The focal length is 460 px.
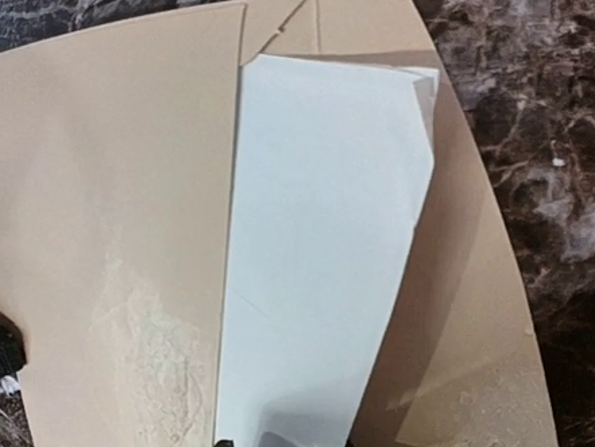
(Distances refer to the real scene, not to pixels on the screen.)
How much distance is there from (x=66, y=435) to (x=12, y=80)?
11.8cm

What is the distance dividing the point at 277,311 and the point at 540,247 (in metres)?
0.053

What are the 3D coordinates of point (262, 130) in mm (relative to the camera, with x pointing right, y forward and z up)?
(-7, 91, 19)

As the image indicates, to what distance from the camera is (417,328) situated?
0.273 feet

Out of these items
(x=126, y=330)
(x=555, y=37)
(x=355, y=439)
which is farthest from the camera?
(x=126, y=330)

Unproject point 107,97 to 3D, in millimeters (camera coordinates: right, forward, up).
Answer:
(-48, 107, 32)

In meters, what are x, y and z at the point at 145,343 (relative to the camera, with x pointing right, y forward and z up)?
(-0.039, 0.111, -0.031)

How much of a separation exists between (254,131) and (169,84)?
26 mm

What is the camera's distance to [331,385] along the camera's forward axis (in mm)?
87

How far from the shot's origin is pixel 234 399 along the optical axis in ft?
0.332

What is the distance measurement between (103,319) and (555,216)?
0.110 metres

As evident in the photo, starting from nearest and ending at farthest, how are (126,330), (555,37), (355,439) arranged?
(555,37) < (355,439) < (126,330)

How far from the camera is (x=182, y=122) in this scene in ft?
0.326

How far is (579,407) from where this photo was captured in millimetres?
74

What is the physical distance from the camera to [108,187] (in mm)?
109

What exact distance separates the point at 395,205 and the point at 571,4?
50mm

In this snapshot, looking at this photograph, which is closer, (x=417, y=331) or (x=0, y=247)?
(x=417, y=331)

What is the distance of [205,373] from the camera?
10.5cm

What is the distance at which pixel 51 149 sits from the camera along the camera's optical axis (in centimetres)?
11.6

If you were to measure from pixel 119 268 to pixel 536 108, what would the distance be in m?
0.101

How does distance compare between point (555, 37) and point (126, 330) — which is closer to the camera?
point (555, 37)

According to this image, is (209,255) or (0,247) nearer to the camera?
(209,255)

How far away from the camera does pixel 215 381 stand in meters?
0.103
